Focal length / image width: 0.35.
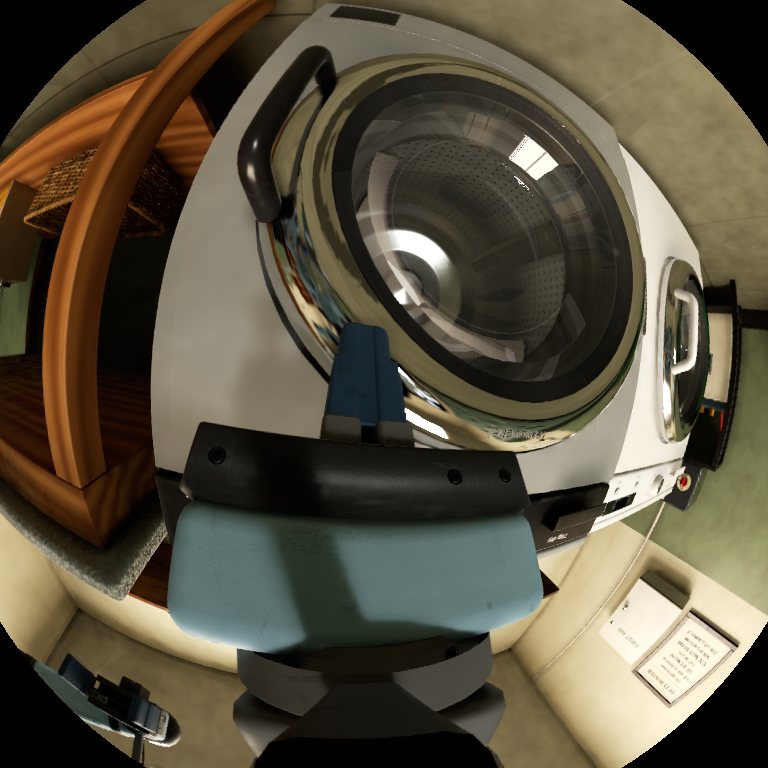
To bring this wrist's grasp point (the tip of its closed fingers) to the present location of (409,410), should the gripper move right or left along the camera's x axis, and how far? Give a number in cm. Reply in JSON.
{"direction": "right", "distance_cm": 2.9}

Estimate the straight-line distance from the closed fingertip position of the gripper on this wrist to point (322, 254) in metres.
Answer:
0.07

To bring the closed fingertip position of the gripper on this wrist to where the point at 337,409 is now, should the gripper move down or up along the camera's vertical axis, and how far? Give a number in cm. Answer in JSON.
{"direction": "down", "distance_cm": 2.2}

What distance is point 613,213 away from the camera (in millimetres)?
203

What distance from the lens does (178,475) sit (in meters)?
0.19

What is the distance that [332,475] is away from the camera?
6.1 cm

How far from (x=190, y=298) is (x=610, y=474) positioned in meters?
0.57

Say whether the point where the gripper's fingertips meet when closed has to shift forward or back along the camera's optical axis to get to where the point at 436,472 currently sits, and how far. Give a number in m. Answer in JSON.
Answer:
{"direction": "back", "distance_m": 0.062}

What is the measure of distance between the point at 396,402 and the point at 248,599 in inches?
2.80

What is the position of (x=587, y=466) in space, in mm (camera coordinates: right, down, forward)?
(276, 112, 285)

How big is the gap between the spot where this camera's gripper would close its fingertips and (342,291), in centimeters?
4.4

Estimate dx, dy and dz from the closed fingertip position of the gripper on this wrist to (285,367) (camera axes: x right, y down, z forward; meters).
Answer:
(-0.061, 0.002, 0.063)

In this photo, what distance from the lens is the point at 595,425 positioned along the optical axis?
276 millimetres

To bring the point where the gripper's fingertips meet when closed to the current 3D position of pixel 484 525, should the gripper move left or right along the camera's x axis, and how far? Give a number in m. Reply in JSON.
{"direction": "right", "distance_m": 0.039}

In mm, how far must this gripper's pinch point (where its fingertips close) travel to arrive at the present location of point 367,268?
69

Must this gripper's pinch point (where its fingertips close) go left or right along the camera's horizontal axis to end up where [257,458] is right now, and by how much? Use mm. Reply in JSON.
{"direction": "left", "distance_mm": 17}

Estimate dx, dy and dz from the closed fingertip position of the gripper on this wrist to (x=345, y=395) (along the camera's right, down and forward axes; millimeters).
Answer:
(0, 18, -44)

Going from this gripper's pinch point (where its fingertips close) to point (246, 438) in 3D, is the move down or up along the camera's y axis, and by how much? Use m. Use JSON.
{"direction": "down", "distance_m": 0.027}

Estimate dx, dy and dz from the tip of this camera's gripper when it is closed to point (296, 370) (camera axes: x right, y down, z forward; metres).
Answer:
(-0.052, 0.004, 0.065)

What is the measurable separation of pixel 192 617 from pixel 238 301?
0.648ft
